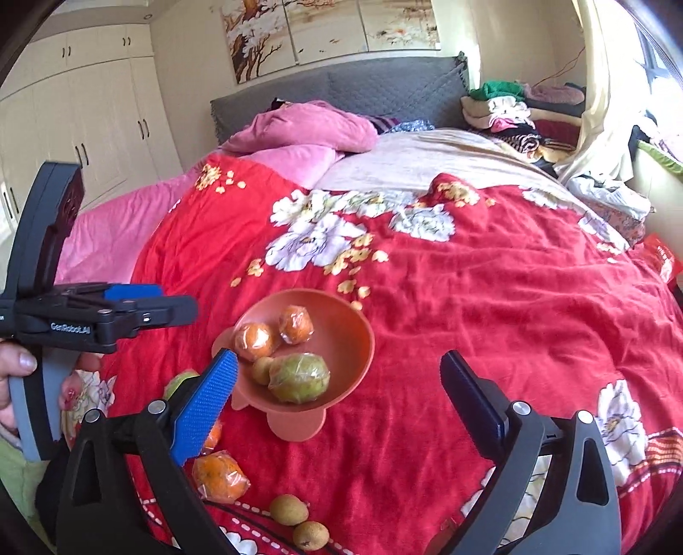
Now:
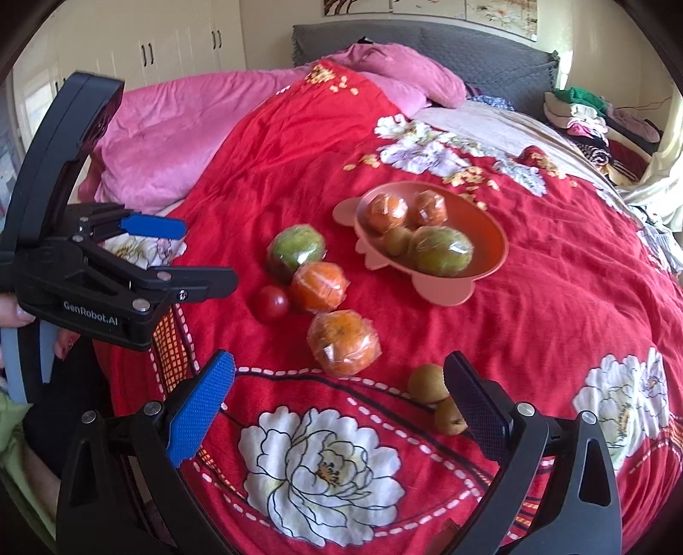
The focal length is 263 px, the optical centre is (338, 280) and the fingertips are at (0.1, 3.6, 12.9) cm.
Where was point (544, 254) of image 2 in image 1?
[437, 332]
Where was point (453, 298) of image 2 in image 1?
[304, 433]
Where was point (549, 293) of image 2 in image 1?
[430, 393]
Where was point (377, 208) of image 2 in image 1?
[238, 343]
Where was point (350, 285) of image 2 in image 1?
[225, 425]
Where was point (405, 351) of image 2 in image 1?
[272, 480]
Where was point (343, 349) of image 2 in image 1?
[211, 488]
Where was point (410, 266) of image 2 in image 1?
[270, 400]
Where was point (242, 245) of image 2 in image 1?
[150, 391]
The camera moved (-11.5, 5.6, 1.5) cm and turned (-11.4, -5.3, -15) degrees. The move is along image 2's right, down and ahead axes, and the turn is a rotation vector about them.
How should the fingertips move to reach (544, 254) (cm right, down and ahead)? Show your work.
Same point in image 1: (437, 332)
Lens distortion: too large to triangulate
Depth ≈ 21.3 cm
Right of the camera ≈ 21.8 cm
Down from the camera ≈ -2.8 cm
Offset = (right, down, depth) - fingertips = (21.8, -2.8, 21.3) - (0.1, 3.6, 12.9) = (21.7, -6.4, 8.4) cm
Between the fingers? no
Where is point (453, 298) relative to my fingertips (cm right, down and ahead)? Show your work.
Same point in image 1: (304, 433)
Lens distortion: too large to triangulate
Depth ≈ 17.6 cm
Right of the camera ≈ 8.3 cm
Down from the camera ≈ 1.3 cm
Offset = (right, down, depth) - fingertips = (8.3, 1.3, 17.6) - (0.1, 3.6, 12.9) = (8.2, -2.3, 4.7) cm
Between the fingers? no
